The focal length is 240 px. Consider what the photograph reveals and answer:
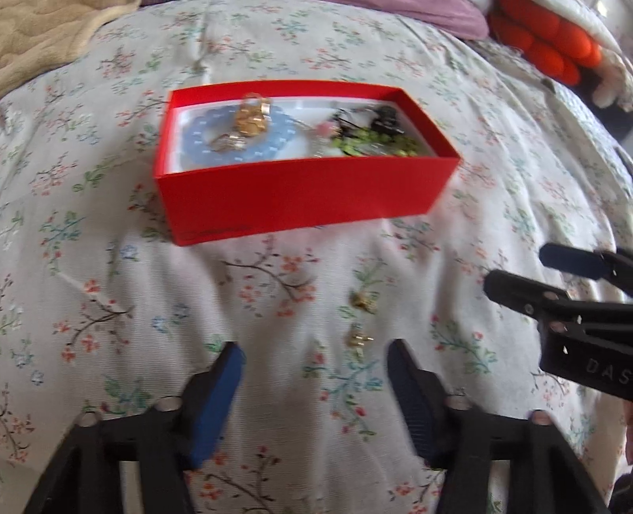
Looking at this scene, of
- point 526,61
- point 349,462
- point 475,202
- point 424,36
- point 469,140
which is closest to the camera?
point 349,462

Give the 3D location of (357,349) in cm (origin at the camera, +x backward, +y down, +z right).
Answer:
(-15.5, 4.6, 2.2)

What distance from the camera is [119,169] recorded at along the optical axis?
175mm

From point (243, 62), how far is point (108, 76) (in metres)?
0.188

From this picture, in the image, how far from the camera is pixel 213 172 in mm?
126

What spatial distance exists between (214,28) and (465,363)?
1.441ft

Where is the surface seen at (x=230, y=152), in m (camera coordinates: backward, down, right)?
(-0.157, -0.067, -0.051)

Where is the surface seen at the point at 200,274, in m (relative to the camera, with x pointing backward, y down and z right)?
(-0.158, 0.005, -0.067)

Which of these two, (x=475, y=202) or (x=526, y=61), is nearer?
(x=475, y=202)

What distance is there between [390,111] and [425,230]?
0.296 ft

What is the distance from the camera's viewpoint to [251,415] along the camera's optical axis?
0.130 metres

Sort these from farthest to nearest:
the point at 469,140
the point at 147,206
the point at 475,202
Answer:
the point at 469,140 > the point at 475,202 > the point at 147,206

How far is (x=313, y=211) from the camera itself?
0.172 m

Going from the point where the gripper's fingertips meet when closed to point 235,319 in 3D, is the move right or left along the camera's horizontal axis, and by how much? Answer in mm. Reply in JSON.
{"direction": "left", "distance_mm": 44}

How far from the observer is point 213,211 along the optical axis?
14.7 cm

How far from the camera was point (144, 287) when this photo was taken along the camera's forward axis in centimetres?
14.5

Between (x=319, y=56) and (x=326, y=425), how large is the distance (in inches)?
14.56

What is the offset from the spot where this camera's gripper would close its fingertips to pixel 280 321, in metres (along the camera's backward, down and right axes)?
(-0.024, -0.005, -0.020)

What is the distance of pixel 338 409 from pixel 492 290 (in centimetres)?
10.5

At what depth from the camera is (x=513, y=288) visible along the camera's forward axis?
12.7 centimetres

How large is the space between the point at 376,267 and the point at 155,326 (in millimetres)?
135

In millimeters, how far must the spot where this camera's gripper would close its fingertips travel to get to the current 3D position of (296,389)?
31

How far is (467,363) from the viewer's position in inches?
6.22

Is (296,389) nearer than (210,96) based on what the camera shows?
Yes

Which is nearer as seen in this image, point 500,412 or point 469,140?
point 500,412

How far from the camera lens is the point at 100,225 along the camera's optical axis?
15.3cm

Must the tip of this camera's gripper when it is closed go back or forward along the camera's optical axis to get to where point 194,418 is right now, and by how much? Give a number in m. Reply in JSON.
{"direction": "back", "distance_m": 0.064}
